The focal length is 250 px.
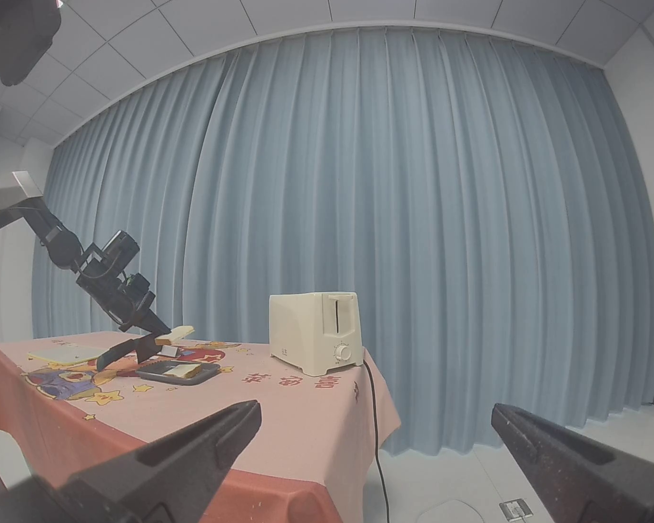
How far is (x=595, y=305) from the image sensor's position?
0.881m

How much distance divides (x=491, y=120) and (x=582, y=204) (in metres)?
0.762

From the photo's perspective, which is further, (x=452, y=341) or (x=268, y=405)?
(x=452, y=341)

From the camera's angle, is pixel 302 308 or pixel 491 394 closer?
pixel 302 308

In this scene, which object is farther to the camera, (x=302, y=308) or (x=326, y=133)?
(x=326, y=133)

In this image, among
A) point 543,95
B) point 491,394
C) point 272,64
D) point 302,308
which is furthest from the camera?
point 272,64

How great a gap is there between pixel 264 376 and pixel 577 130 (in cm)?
217.3

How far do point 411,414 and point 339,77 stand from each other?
6.979 ft

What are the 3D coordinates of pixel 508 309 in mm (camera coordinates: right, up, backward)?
(920, -237, -1041)

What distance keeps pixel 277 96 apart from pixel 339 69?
0.460m

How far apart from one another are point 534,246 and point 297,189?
4.468 feet

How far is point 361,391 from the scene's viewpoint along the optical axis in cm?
42.0

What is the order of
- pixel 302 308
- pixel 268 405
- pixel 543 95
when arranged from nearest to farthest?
pixel 268 405 < pixel 302 308 < pixel 543 95

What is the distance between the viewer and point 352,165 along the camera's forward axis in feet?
4.331

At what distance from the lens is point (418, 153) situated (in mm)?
1277

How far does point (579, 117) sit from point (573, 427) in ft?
6.903

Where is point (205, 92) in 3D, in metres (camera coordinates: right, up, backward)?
(-0.989, 1.315, -1.703)

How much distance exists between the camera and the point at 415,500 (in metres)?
0.736

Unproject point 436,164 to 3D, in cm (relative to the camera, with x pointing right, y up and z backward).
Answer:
(58.6, 55.0, -125.1)

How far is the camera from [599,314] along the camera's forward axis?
2.891 feet

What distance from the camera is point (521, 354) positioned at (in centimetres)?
99.5

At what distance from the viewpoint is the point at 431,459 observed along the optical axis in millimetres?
996

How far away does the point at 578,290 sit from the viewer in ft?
3.101
